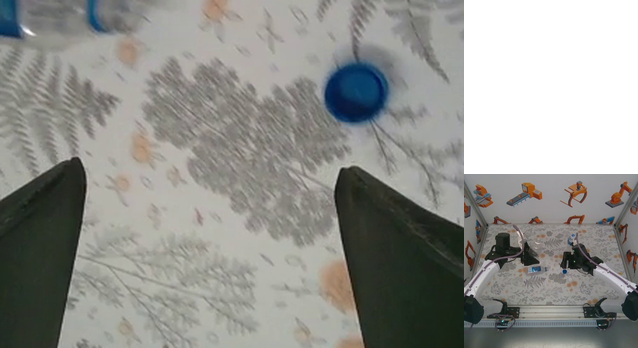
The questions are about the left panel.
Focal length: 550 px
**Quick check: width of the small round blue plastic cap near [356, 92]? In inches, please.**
1.2 inches

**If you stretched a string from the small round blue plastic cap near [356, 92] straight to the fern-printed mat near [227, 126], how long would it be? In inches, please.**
2.9 inches

